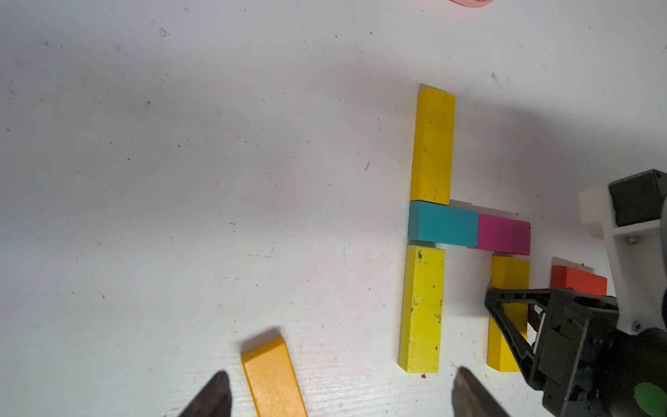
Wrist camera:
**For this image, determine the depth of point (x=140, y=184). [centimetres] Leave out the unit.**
20.4

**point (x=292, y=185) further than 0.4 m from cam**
No

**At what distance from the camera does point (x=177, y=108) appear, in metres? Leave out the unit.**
0.214

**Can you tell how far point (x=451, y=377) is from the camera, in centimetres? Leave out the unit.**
26.6

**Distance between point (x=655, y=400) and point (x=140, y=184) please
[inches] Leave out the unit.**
12.2

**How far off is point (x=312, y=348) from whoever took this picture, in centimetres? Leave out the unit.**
23.1

